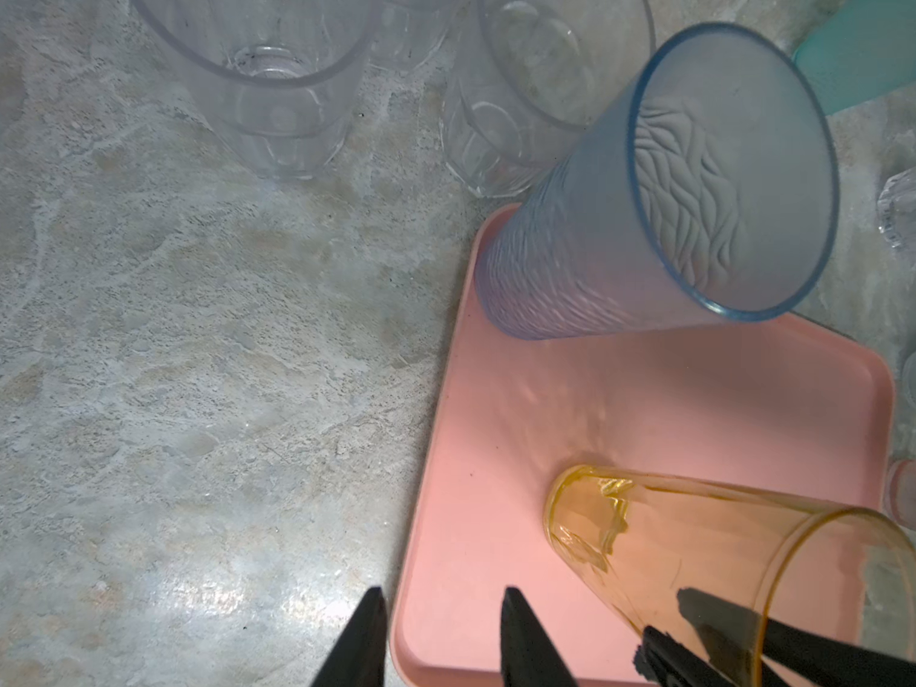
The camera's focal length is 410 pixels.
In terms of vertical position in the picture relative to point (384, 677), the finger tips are further up.
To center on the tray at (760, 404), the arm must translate right.
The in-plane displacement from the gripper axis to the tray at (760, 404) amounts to 24.0 cm right and 7.3 cm down.
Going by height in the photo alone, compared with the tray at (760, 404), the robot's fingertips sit lower.
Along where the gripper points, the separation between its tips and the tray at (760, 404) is 20.1 cm.
